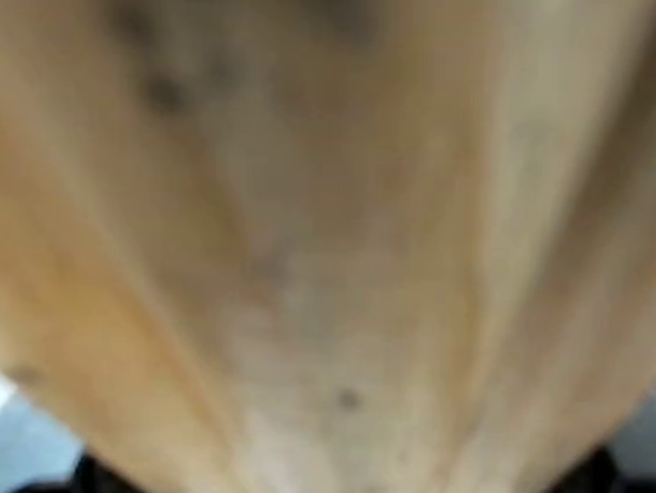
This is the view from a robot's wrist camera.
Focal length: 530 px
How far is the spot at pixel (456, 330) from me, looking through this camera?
5.2 centimetres
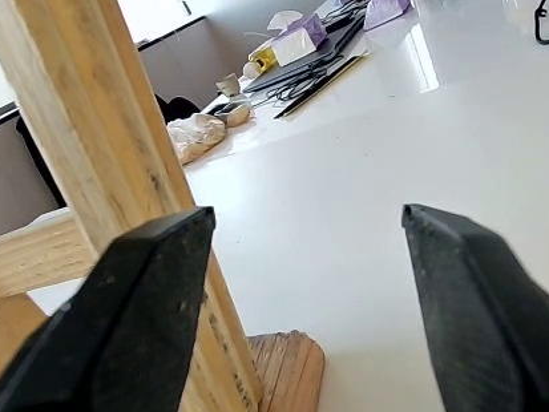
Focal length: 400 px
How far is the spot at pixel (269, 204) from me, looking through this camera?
41.2 centimetres
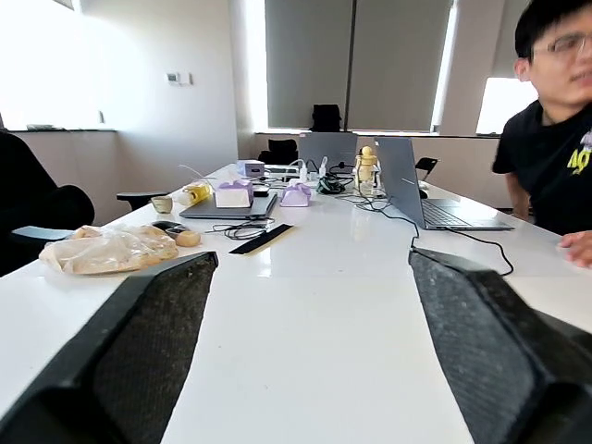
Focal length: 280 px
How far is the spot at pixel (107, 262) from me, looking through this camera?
46.1 centimetres
